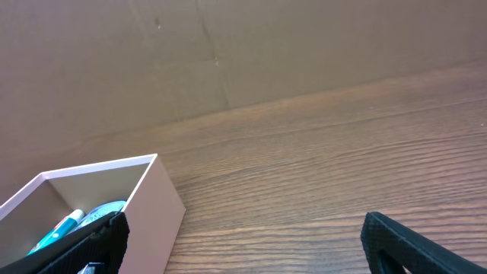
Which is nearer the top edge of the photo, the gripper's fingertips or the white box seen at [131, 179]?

the white box seen at [131, 179]

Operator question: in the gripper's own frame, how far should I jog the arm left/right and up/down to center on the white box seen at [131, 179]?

left 0.154 metres / down 0.126 metres

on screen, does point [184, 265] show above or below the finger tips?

below

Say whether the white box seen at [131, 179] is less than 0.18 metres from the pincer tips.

no

